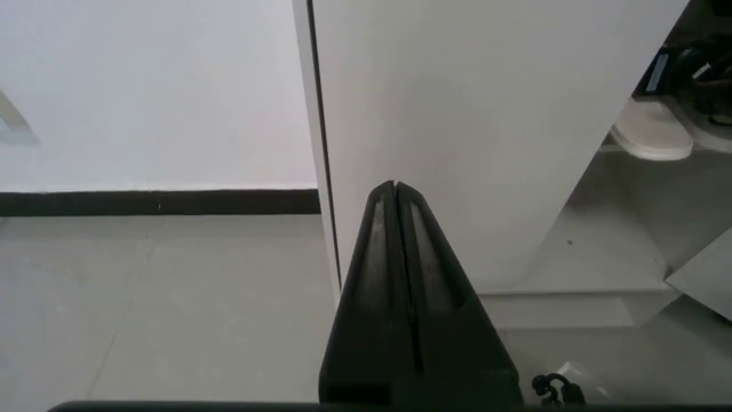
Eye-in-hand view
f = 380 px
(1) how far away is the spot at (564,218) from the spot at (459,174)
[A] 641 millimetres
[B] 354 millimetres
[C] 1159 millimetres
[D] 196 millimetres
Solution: B
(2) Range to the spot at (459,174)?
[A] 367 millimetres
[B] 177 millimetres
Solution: A
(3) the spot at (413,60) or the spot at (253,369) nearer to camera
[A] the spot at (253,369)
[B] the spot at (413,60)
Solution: B
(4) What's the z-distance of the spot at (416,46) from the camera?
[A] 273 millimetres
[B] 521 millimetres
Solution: A
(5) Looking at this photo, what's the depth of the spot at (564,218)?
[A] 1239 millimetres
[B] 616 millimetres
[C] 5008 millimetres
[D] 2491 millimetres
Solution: B
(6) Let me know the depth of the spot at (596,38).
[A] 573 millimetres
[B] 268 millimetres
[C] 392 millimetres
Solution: B
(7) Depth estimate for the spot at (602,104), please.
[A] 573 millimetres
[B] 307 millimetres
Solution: B
